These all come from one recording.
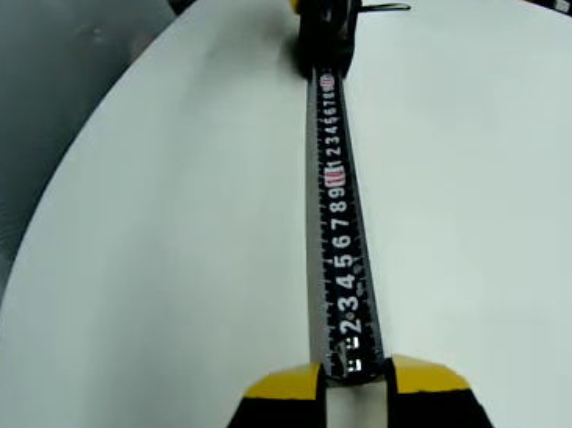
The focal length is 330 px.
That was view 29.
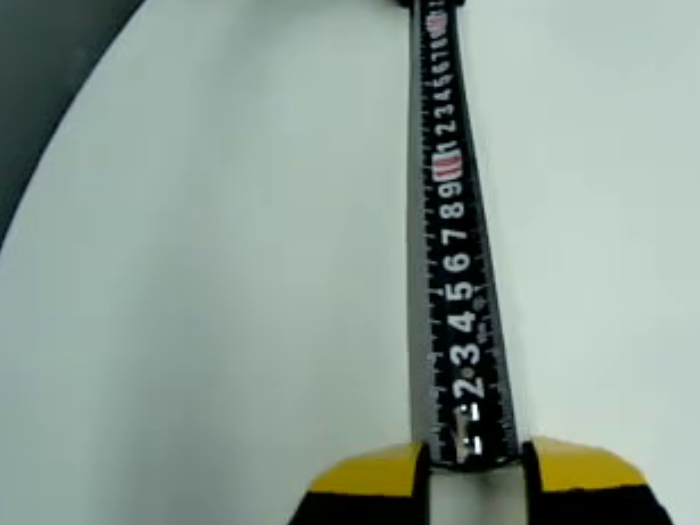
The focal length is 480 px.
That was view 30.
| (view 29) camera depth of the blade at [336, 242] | 5.8 inches. |
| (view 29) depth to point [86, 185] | 8.2 inches. |
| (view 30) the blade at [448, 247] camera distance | 6.0 inches. |
